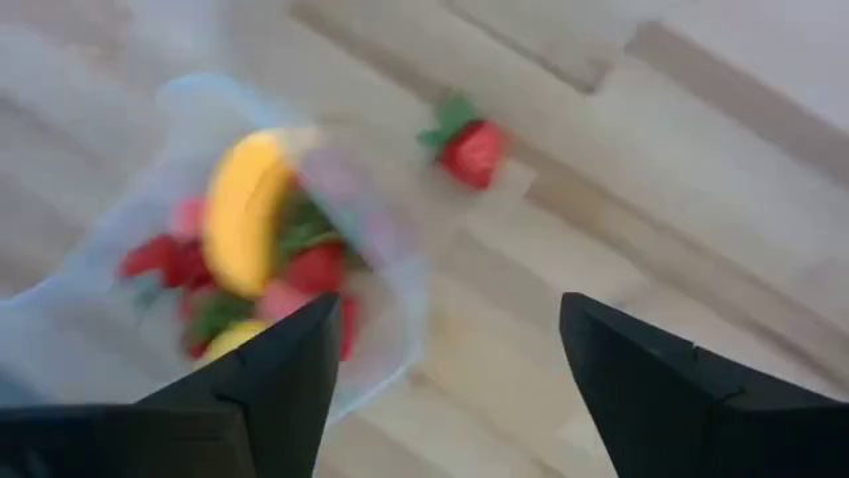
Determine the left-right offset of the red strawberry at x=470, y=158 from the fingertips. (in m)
right by 0.011
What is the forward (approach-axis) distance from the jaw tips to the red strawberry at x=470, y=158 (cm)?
10.9
